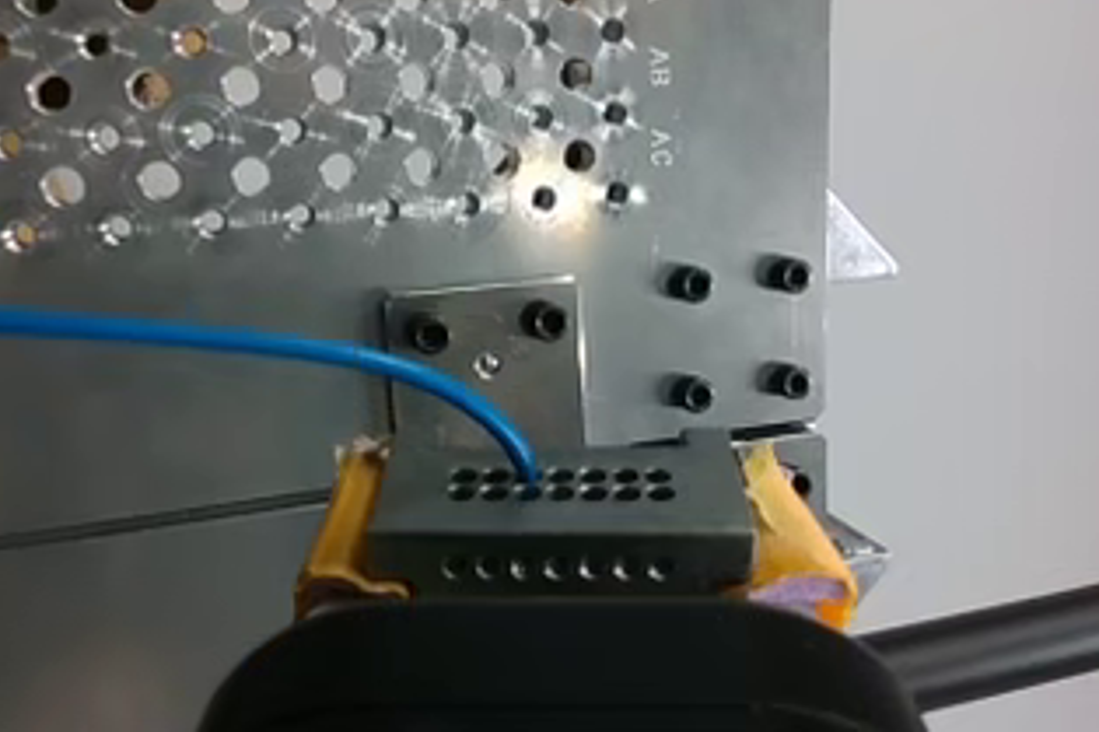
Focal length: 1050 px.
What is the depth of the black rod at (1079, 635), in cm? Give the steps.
Actual size ≈ 2.7 cm
Edge pixels: (1071, 594), (1087, 669)
Size in pixels = √((1087 − 1071)² + (669 − 594)²) = 77 px
Distance from the camera = focal length × actual size ÷ size in pixels = 1050 × 2.7 ÷ 77 = 36.8 cm
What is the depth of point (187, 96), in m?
0.24
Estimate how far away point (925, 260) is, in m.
0.33
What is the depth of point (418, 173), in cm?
25.6
